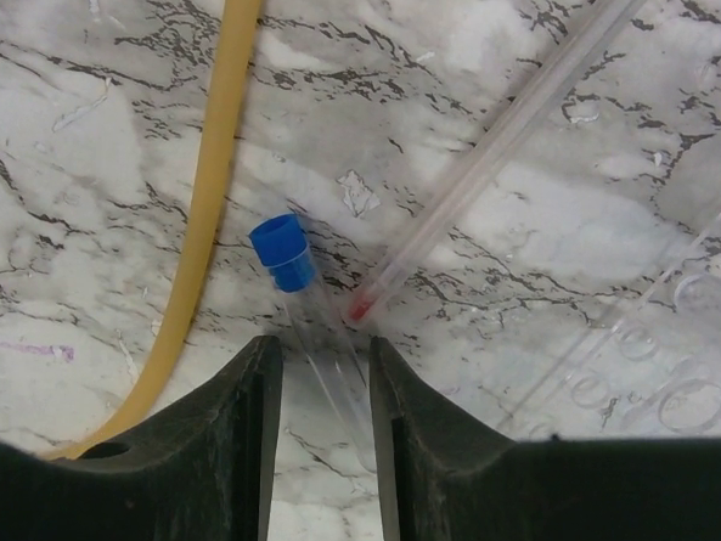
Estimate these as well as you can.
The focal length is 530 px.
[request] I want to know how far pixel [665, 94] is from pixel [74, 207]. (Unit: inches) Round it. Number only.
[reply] 6
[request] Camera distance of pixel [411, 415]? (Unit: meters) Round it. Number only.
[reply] 0.09
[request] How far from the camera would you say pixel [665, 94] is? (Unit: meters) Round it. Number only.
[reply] 0.12
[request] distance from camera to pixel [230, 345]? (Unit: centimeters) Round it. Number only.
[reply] 15
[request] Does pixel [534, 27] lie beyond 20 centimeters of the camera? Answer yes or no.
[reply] No
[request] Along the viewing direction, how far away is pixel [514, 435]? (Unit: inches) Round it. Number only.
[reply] 6
